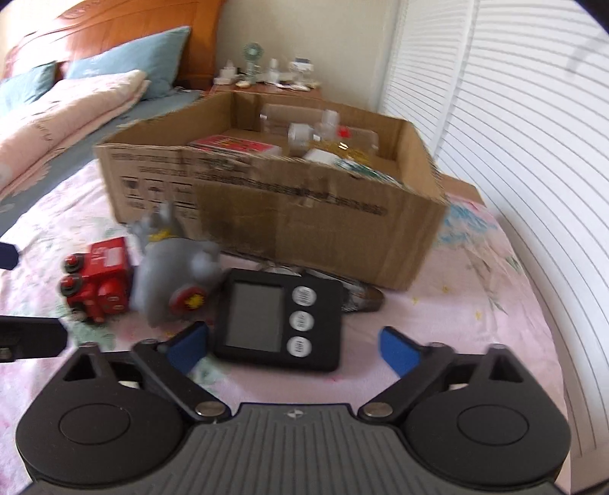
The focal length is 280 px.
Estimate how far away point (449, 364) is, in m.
0.076
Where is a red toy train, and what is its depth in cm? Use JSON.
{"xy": [96, 286], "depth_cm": 14.0}
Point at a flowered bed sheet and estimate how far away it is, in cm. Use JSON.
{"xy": [470, 298], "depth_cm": 19.1}
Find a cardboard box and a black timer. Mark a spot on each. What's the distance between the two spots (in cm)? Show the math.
Cardboard box: pixel (330, 219), depth ≈ 16.2 cm
Black timer: pixel (273, 318), depth ≈ 15.0 cm
Difference across the image ≈ 6.4 cm
Depth difference = 16.2 − 15.0 = 1.2 cm
Total distance = √(difference across the image² + depth difference²) = √(6.4² + 1.2²) = 6.5 cm
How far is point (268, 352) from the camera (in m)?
0.142
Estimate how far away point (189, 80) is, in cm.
103.0
